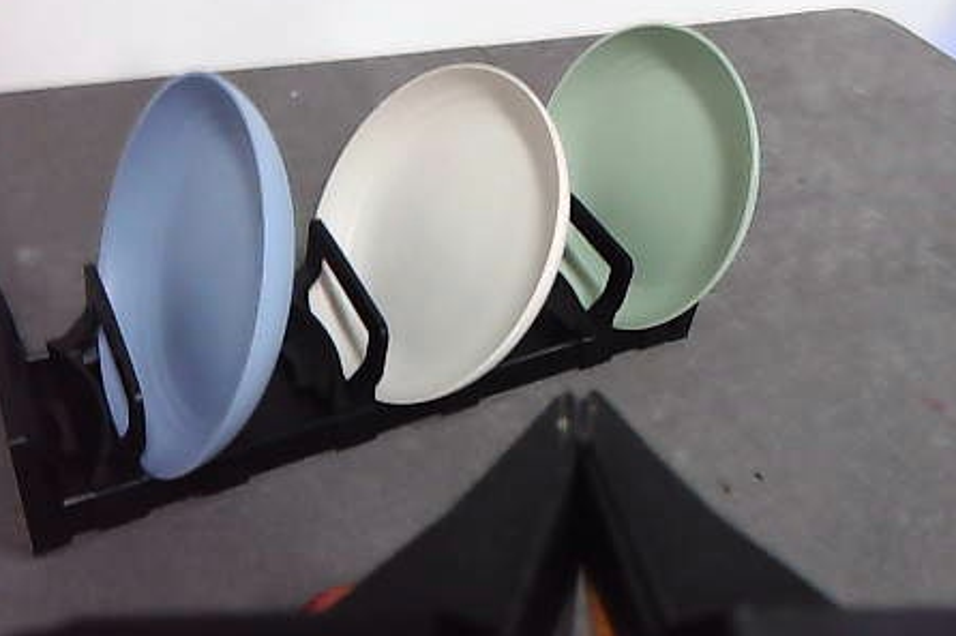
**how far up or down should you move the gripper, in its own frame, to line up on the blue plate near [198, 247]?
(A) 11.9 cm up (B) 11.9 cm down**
B

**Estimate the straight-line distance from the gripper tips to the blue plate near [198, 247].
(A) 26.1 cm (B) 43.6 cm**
B

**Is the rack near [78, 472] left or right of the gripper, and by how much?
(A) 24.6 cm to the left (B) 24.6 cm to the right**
A

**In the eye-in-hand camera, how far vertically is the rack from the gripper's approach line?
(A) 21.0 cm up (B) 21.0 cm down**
B

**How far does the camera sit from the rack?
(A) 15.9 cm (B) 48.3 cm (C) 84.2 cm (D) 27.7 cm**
B

